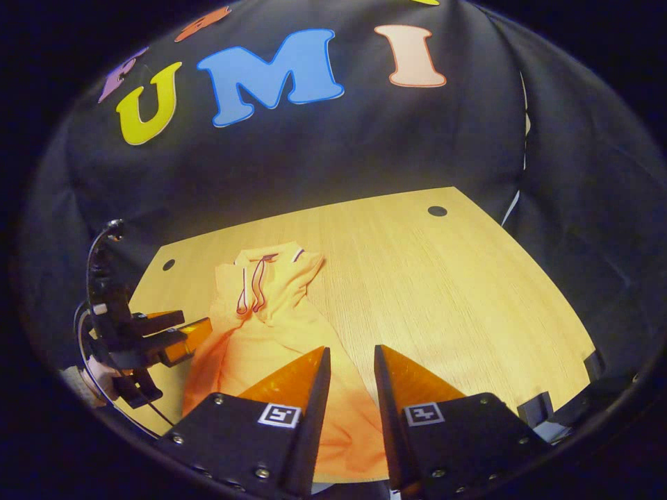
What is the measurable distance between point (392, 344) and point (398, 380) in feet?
0.691

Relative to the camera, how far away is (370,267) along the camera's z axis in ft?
1.415

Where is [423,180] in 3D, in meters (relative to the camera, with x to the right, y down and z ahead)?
(0.282, -0.256, 0.638)

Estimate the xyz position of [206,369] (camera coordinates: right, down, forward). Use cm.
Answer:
(-21.5, 21.7, 27.1)

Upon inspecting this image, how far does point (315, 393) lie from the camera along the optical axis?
0.084 metres

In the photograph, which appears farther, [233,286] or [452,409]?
[233,286]

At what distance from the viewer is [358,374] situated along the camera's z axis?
9.96 inches

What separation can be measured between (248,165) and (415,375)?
0.662 m

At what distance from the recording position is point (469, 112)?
0.452 meters

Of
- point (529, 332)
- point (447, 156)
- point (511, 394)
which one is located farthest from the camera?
point (447, 156)

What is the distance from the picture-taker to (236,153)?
541mm

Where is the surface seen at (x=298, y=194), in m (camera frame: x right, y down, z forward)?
(-0.108, -0.192, 0.653)

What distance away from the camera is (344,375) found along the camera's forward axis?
0.254m

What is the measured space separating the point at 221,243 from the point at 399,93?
0.712 meters

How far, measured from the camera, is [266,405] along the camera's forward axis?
65mm

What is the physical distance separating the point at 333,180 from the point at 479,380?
642 mm

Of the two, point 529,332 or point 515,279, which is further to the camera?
point 515,279

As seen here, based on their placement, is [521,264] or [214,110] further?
[214,110]

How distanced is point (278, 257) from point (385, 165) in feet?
1.401

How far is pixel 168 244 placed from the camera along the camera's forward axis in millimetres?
690

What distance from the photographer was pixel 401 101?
0.465 metres

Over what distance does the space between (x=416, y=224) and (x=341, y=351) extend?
38.2cm

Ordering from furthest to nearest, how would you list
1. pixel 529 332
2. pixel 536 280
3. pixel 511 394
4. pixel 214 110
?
pixel 214 110, pixel 536 280, pixel 529 332, pixel 511 394
